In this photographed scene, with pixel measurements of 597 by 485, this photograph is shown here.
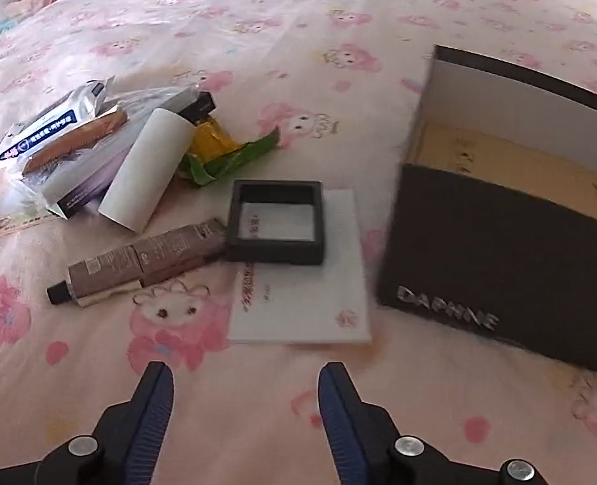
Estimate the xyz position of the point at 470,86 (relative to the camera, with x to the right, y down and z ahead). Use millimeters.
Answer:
(178, -159, 351)

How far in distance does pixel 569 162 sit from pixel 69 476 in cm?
46.9

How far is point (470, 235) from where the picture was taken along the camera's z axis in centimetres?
20.3

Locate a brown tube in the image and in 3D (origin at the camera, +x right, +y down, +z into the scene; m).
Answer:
(140,263), at (-0.109, 0.014, 0.256)

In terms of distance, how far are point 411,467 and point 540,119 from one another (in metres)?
0.395

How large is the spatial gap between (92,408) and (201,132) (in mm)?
251

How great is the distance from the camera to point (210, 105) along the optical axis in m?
0.362

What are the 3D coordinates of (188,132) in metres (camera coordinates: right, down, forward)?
(-0.089, -0.092, 0.308)

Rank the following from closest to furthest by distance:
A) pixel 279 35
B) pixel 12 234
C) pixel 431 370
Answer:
1. pixel 431 370
2. pixel 12 234
3. pixel 279 35

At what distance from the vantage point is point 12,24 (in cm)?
150.5

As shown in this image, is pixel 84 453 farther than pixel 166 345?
No

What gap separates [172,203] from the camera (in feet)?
1.033

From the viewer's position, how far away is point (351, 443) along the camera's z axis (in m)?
0.082

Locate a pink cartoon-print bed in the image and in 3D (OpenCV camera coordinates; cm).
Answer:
(314,26), at (3.6, -35.1, 57.1)

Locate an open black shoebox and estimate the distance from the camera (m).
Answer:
[560,272], 0.190 m

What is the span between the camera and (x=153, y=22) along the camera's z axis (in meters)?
0.632

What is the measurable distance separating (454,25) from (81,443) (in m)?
0.832

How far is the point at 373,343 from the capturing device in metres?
0.238

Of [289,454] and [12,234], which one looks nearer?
[289,454]

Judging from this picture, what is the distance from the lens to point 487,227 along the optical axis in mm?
195
